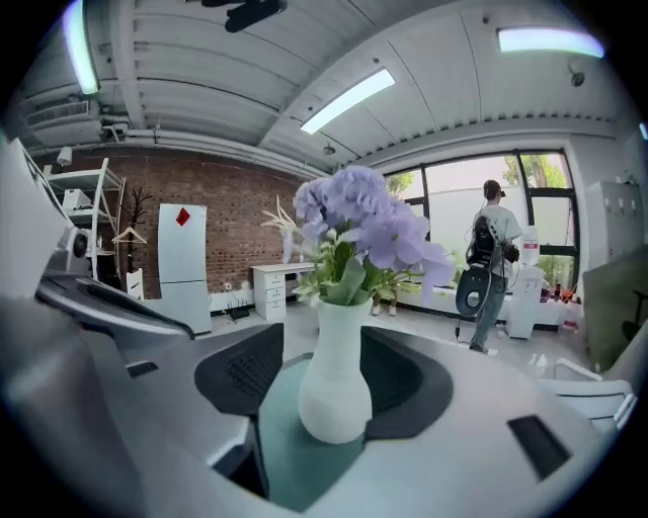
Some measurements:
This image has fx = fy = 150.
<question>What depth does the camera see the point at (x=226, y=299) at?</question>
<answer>206.0 cm</answer>
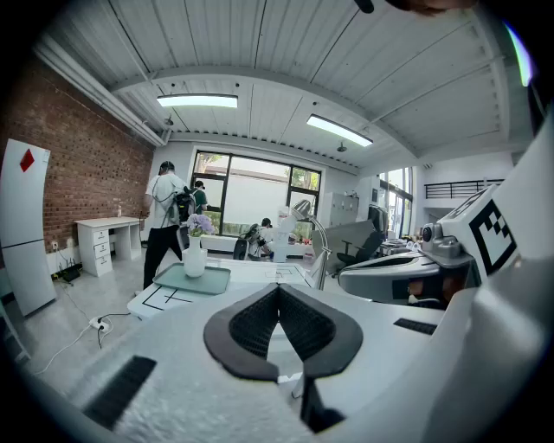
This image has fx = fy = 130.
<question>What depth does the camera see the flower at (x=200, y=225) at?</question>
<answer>53.2 cm</answer>
